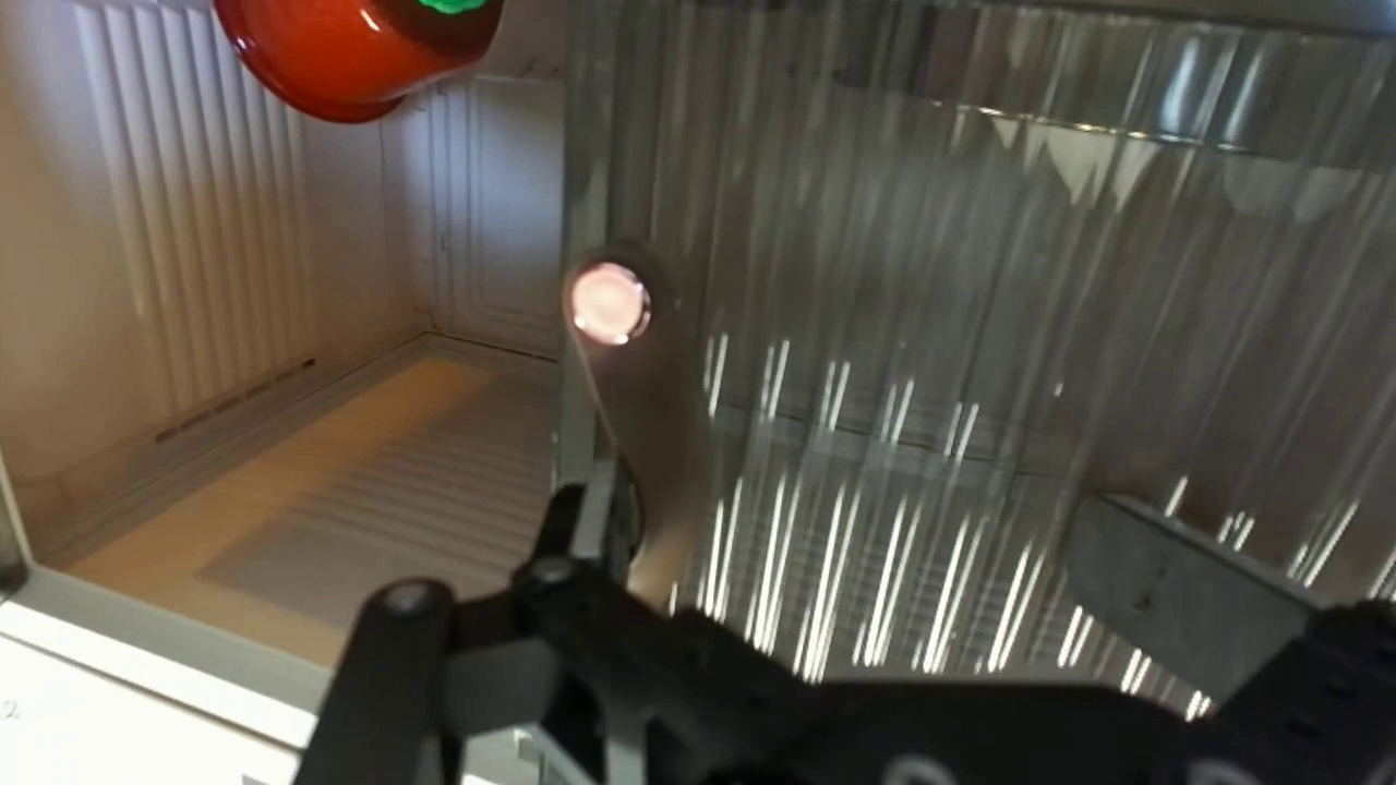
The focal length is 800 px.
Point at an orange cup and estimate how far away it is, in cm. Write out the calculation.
Position in the image: (341, 56)
Edge pixels: (243, 61), (474, 61)
Apparent size = 474 − 243 = 231 px
Real size ≈ 8.7 cm
Distance from the camera = focal length × real size / apparent size = 800 × 8.7 / 231 = 30.1 cm
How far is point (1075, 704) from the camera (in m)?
0.093
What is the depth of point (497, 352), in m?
0.512
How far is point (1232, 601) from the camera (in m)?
0.110
